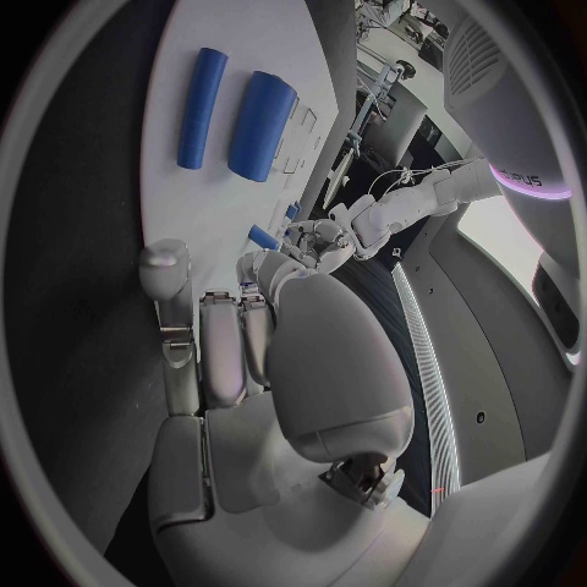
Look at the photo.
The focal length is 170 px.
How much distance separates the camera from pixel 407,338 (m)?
Approx. 1.747 m

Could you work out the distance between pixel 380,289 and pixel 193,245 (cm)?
Approx. 248.6 cm

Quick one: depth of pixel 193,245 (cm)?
Approx. 11.8 cm

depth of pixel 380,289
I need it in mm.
Approx. 2174 mm

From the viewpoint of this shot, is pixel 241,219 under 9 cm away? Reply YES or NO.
NO

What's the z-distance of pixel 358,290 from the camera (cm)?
Approx. 179.9 cm

